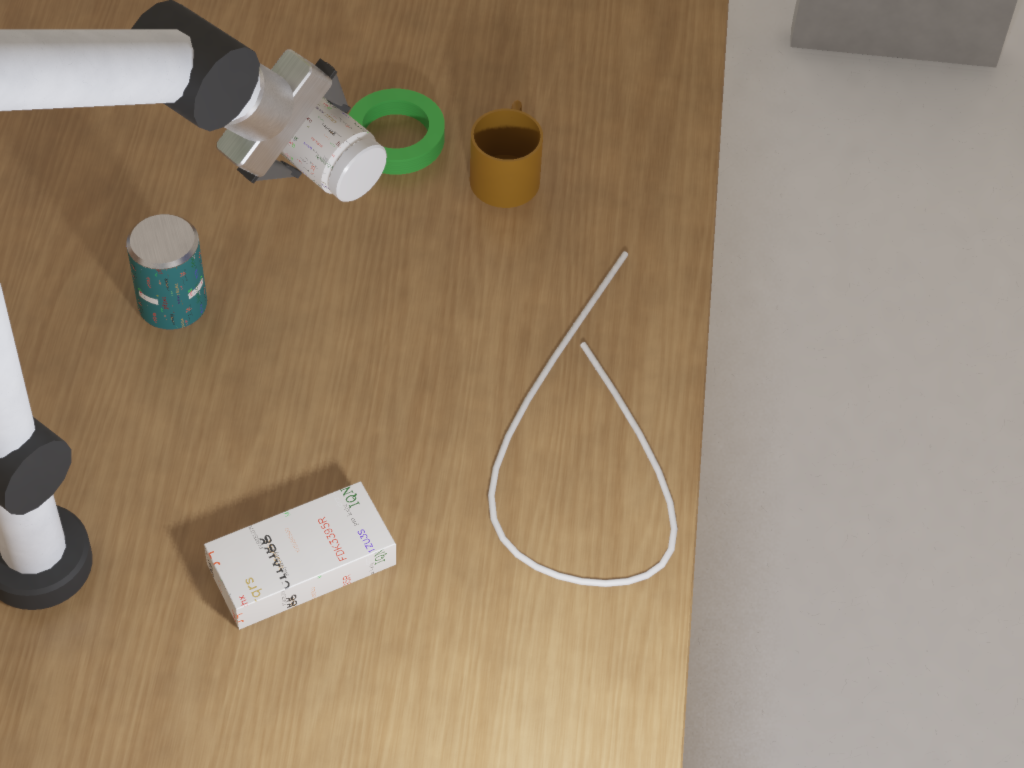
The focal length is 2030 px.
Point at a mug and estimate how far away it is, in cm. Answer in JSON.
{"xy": [506, 157], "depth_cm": 231.8}
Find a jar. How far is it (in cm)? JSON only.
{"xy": [336, 152], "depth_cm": 193.5}
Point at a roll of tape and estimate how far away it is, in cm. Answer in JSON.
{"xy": [410, 108], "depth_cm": 234.5}
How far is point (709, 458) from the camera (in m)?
3.09
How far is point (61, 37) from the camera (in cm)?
156.2
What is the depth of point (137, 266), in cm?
208.4
